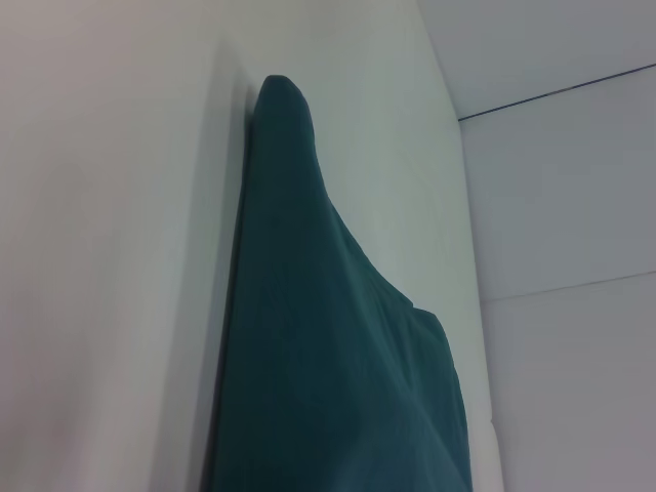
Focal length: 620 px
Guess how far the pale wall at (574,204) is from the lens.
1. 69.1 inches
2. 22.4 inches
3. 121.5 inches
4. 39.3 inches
4. 39.3 inches

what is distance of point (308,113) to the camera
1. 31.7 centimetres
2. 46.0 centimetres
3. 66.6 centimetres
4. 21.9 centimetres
1. 31.7 centimetres

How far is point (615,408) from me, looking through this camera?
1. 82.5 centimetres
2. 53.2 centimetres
1. 82.5 centimetres

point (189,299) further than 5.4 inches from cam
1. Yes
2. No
1. Yes

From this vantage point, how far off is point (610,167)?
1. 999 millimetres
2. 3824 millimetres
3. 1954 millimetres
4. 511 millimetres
1. 999 millimetres

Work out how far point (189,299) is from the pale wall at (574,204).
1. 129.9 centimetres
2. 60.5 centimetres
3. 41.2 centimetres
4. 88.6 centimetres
4. 88.6 centimetres

